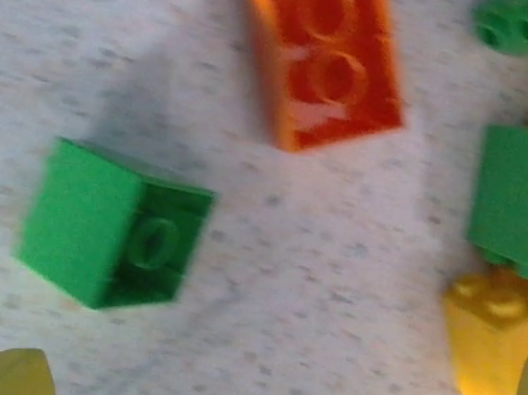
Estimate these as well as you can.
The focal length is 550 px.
To push the single green lego at pixel [115, 225] out of the shot without it ever being centred, should the camera turn left or right?
A: right
B: left
=> A
If a wiper moved rightward across the whole photo, which would it pass later, the orange-red lego at pixel [322, 41] or the single green lego at pixel [115, 225]?
A: the orange-red lego
B: the single green lego
=> A
